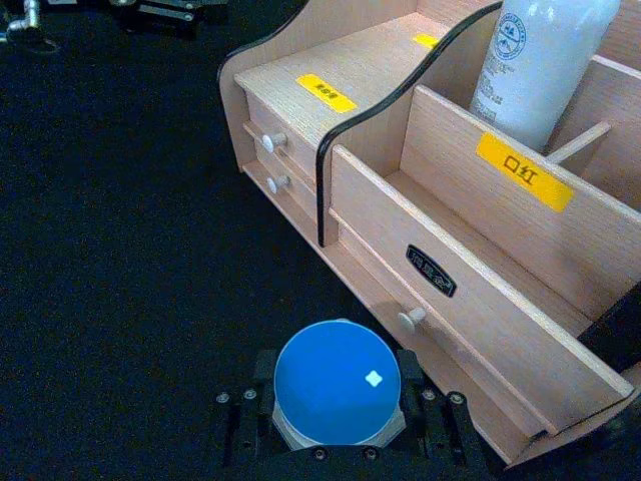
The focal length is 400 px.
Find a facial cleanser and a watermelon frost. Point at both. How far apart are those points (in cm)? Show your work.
Facial cleanser: pixel (541, 60), depth ≈ 16.8 cm
Watermelon frost: pixel (336, 383), depth ≈ 15.1 cm
Gap across the image ≈ 16.0 cm
Depth gap = 16.8 - 15.1 = 1.7 cm
Distance = sqrt(gap across the image^2 + depth gap^2) = sqrt(16.0^2 + 1.7^2) = 16.1 cm
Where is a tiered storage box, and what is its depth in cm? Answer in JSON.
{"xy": [481, 291], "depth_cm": 16.1}
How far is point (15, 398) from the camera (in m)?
0.215
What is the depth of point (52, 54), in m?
0.452
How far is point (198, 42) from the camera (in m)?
0.473
